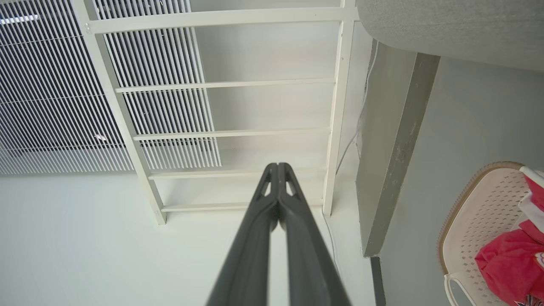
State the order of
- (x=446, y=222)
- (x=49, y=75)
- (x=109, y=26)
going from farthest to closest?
(x=49, y=75) > (x=109, y=26) > (x=446, y=222)

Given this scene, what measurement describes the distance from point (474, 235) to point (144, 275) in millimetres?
1209

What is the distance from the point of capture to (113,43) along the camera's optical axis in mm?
696

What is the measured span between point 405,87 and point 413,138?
174 millimetres

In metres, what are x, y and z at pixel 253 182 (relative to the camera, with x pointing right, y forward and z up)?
(-0.101, 1.068, -0.161)

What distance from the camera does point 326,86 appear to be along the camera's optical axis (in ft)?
3.193

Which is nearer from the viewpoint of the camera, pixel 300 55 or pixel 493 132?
pixel 493 132

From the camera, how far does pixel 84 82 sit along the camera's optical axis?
85.4cm

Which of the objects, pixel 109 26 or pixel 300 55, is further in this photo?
pixel 300 55

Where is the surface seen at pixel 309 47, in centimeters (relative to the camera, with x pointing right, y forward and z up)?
(16.1, 90.3, 45.2)

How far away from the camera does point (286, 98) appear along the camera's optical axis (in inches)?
39.56

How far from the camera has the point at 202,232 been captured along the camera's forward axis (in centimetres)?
100.0

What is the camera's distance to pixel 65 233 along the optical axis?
0.998m

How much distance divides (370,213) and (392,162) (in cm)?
27.9

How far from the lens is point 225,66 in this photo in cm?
93.3

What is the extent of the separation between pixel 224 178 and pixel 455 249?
2.992 ft

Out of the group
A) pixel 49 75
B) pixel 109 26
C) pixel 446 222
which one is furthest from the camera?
pixel 49 75

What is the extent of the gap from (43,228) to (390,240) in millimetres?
1691

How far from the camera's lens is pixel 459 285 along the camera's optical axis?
0.382m

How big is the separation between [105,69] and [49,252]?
3.265ft

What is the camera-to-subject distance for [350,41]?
0.670 metres

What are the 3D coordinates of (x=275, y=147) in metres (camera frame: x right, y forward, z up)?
(0.016, 1.103, 0.019)

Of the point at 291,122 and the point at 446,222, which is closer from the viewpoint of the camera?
the point at 446,222
